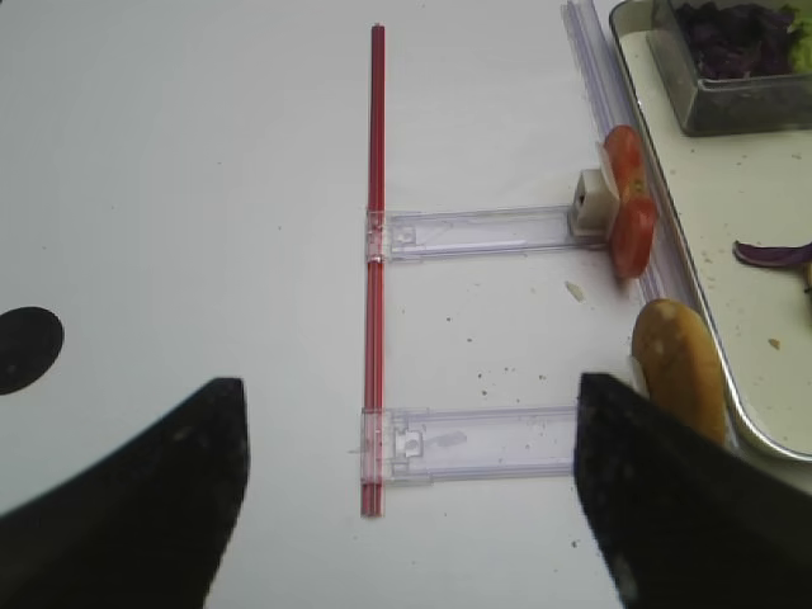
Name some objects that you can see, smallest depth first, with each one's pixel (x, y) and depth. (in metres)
brown bread roll: [675, 350], 0.264 m
clear plastic strip: [419, 447], 0.334 m
red rod: [373, 381], 0.357 m
purple vegetable piece: [747, 254], 0.381 m
black disc: [31, 338], 0.390 m
clear plastic strip: [404, 236], 0.412 m
metal tray: [717, 192], 0.412 m
clear plastic container: [702, 105], 0.418 m

